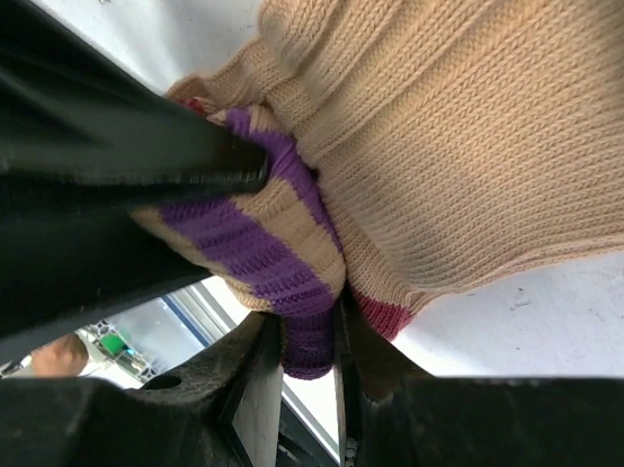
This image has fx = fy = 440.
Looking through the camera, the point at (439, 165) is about 8.6 cm away.
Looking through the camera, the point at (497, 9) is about 6.4 cm away.
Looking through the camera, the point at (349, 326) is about 10.5 cm away.
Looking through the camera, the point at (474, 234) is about 9.2 cm away.
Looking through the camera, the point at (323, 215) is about 11.3 cm away.
